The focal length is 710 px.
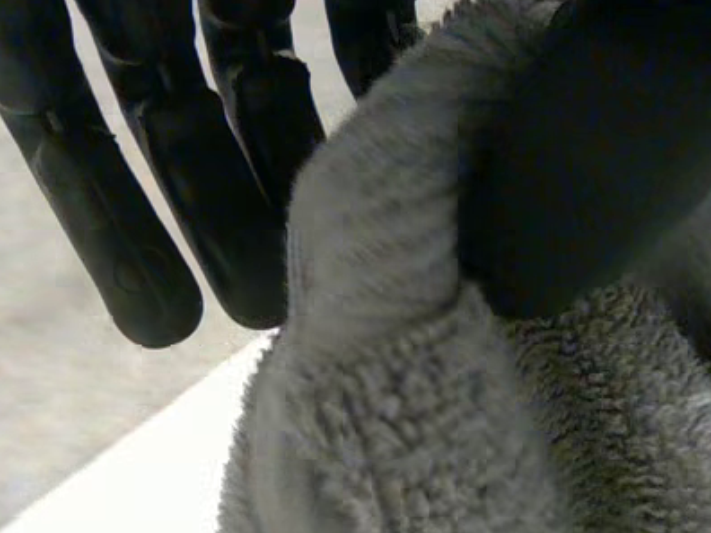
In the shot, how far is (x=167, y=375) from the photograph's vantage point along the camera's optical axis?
77.4 centimetres

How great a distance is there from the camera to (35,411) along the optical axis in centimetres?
65.5

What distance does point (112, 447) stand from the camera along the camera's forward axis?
0.705m

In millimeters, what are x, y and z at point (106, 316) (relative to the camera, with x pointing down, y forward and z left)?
(53, 735, 261)

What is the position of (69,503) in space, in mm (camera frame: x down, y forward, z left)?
(207, 595, 250)

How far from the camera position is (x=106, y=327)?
733mm

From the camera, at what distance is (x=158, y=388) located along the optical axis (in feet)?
2.500

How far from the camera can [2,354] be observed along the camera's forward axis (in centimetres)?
64.5

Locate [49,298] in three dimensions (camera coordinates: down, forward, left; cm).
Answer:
(3.2, 69.3, 30.4)

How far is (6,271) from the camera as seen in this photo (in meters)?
0.667

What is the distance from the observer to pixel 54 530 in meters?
0.541

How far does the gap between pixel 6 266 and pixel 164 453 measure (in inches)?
9.47

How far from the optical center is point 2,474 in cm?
61.9
